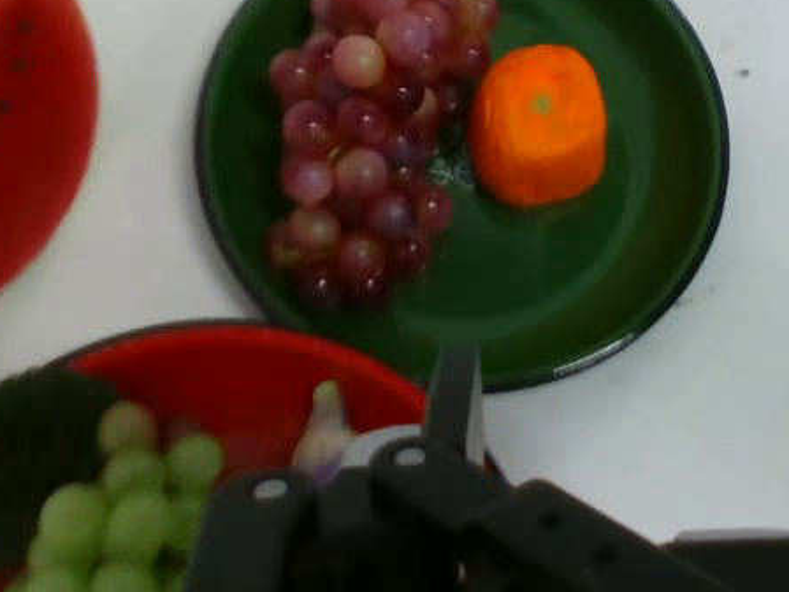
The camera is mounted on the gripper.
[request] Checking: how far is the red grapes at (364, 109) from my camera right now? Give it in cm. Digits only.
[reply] 40.6
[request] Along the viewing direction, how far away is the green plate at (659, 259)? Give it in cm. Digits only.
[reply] 44.7
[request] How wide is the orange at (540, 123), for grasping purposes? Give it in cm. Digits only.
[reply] 5.6
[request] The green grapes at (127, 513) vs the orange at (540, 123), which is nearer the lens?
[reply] green grapes
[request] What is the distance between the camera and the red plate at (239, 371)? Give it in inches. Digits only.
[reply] 16.1
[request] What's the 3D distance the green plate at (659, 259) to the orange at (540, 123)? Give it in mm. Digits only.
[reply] 77
